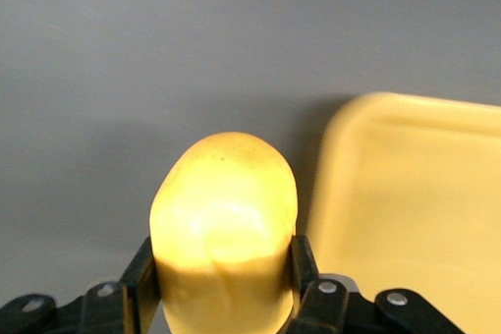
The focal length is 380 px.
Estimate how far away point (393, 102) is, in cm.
23.5
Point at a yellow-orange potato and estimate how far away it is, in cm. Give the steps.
Position in the image: (224, 213)
Opposite edges: (151, 245), (289, 245)
Size in pixels = 289 - 151 = 138 px
Real size ≈ 5.1 cm
Distance = focal length × real size / size in pixels = 380 × 5.1 / 138 = 14.0 cm
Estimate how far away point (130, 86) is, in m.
0.25
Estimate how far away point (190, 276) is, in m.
0.13
